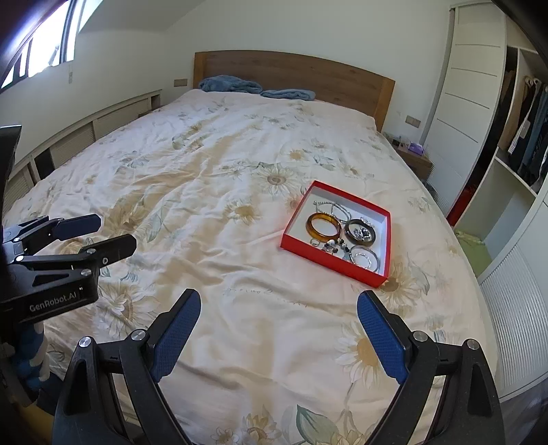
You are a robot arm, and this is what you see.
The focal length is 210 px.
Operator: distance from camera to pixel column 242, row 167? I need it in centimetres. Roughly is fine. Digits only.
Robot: 58
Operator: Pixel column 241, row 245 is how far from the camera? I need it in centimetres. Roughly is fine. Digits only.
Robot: 38
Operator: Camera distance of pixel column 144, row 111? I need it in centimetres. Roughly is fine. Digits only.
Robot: 158
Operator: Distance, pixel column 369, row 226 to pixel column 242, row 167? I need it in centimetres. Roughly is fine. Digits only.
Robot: 38
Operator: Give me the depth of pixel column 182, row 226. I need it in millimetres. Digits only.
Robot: 397
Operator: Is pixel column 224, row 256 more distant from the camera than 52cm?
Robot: Nope
